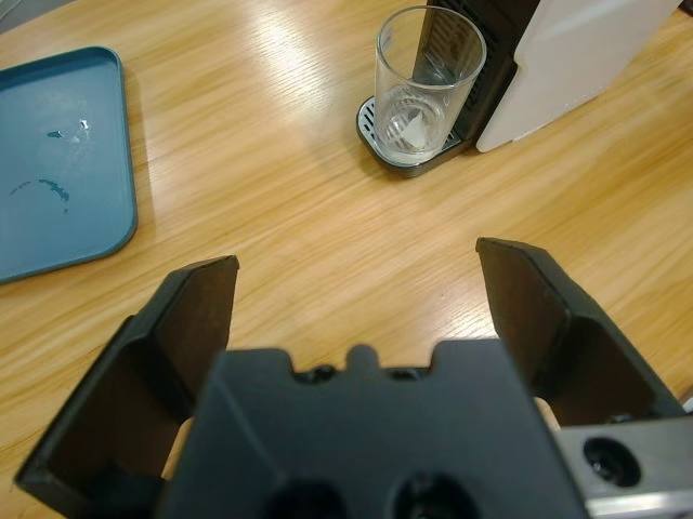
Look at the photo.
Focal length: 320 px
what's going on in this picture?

a dark gripper is open above a light wood-grain surface, with a tray off to the left and an empty glass sitting on the base of a black and white machine at the top.

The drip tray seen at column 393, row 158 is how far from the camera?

28.0 centimetres

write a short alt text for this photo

a robot gripper's open jaws over a wooden table, with a tray and a clear glass beyond them.

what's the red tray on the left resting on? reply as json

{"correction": "the tray on the left is blue, not red", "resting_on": "wood-grain table"}

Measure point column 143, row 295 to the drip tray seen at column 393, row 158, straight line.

24.2 centimetres

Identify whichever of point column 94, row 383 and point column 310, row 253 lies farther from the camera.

Point column 310, row 253

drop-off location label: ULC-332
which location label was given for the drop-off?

ULC-332

